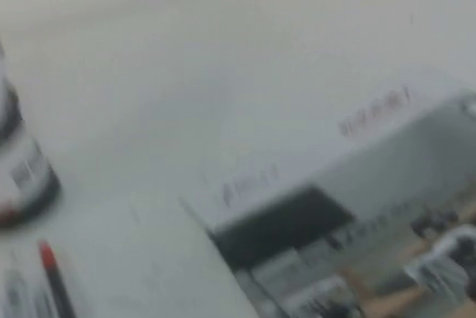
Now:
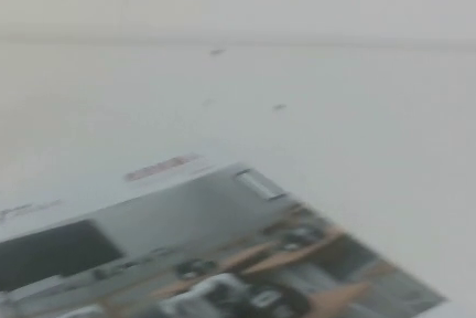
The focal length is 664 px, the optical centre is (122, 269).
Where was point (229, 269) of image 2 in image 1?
[471, 220]
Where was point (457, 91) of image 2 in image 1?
out of view
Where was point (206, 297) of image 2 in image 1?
[451, 255]
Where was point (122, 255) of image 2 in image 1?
[353, 218]
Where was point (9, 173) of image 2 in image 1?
[223, 142]
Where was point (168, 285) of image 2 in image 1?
[407, 246]
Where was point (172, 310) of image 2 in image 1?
[416, 274]
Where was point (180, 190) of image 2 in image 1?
[403, 133]
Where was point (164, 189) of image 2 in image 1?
[386, 134]
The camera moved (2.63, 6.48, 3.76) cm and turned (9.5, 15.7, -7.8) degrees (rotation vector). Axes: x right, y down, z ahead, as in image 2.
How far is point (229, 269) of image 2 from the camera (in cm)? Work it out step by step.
In image 1: (471, 220)
Lens distortion: small
Without the rotation = (471, 220) rotated by (-9.5, -15.7, 7.8) degrees = (261, 362)
Disparity in y = 362 − 269 = 93 px
Pixels from centre = 362 − 269 = 93 px
Depth = (focal length × move down − pixels from centre × move ahead) / disparity = (664 × 6.48 − 93 × 3.76) / 93 = (4302.72 − 349.68) / 93 = 3953.04 / 93 = 42.5 cm
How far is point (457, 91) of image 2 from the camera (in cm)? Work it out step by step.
In image 1: out of view, so can't triangulate
Estimated depth ≈ 63.5 cm
